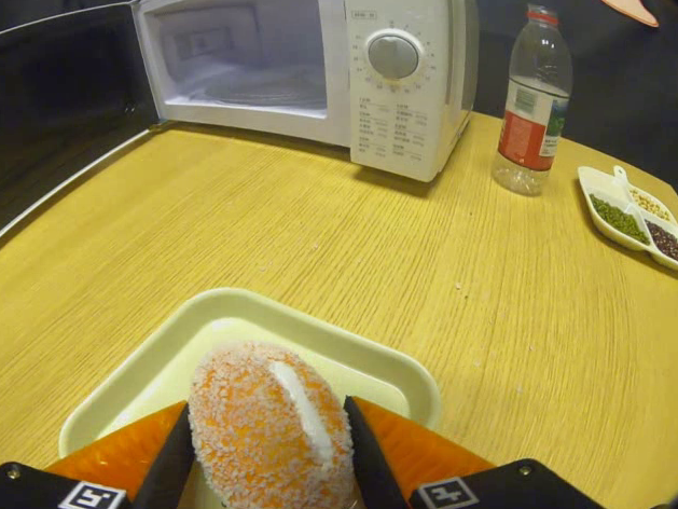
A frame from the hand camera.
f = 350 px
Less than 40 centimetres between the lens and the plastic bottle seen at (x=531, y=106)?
yes
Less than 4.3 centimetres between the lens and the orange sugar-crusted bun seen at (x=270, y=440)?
no
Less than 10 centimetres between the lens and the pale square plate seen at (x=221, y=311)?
no
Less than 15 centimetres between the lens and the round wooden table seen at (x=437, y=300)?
no
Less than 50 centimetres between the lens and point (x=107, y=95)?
yes
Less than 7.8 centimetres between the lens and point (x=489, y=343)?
no
